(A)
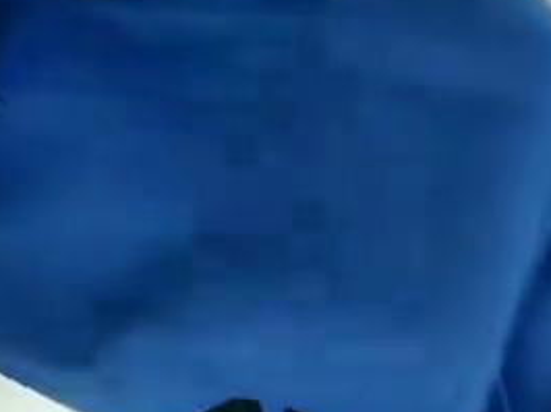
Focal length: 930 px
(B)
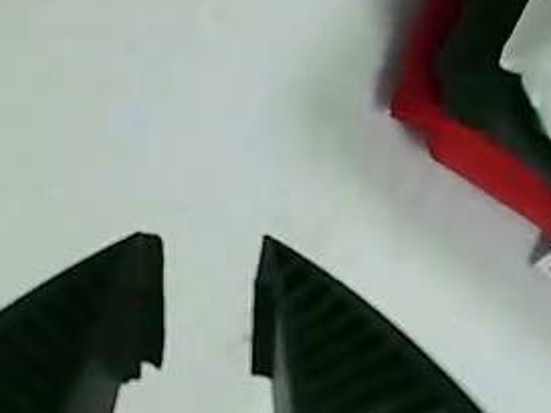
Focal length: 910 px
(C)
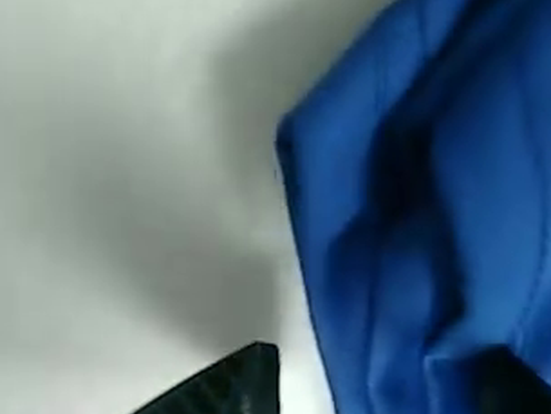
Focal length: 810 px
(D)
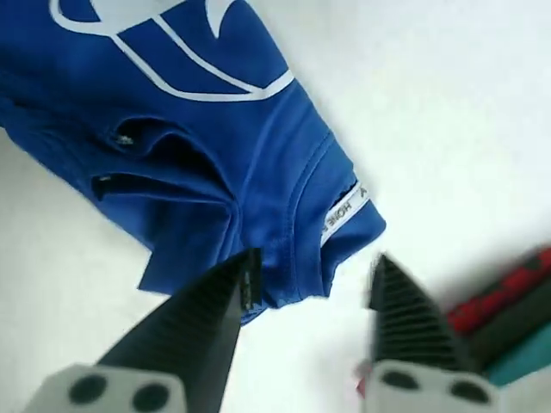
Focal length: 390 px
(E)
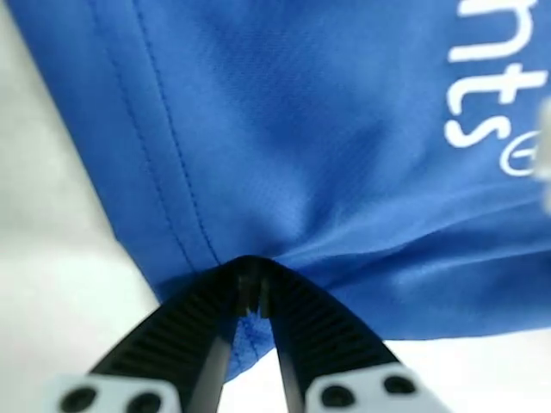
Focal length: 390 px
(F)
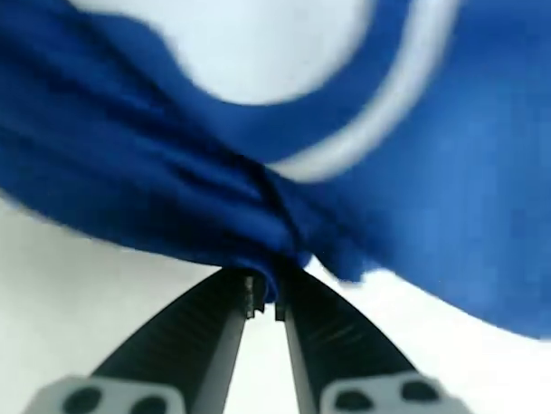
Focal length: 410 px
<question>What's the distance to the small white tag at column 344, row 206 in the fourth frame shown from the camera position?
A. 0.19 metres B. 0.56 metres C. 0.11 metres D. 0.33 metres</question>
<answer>A.</answer>
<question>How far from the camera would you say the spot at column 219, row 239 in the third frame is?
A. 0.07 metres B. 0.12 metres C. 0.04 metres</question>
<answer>B.</answer>
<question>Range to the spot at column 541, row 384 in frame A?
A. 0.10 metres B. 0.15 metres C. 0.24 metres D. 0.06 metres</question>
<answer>B.</answer>
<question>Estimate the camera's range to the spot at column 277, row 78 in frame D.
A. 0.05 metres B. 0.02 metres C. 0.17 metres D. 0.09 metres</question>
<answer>C.</answer>
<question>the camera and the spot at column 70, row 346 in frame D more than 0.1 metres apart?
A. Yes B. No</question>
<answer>A.</answer>
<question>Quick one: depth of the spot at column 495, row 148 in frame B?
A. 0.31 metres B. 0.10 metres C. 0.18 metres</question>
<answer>A.</answer>
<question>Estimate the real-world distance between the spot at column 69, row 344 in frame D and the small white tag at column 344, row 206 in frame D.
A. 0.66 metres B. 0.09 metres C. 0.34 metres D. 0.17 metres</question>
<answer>D.</answer>
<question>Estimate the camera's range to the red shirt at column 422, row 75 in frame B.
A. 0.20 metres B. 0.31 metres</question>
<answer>B.</answer>
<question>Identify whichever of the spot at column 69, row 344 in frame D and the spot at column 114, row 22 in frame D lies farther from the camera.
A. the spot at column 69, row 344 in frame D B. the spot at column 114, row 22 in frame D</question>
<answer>A.</answer>
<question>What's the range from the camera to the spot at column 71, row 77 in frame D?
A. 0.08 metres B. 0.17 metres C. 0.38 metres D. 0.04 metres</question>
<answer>B.</answer>
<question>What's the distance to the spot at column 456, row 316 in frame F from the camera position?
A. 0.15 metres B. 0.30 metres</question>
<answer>A.</answer>
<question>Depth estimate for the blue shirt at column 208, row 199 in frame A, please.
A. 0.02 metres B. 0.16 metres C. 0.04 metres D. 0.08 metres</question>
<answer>B.</answer>
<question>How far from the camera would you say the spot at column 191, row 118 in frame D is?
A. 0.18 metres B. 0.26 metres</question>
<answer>A.</answer>
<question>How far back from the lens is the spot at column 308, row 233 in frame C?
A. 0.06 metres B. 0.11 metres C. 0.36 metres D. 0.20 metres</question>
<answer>B.</answer>
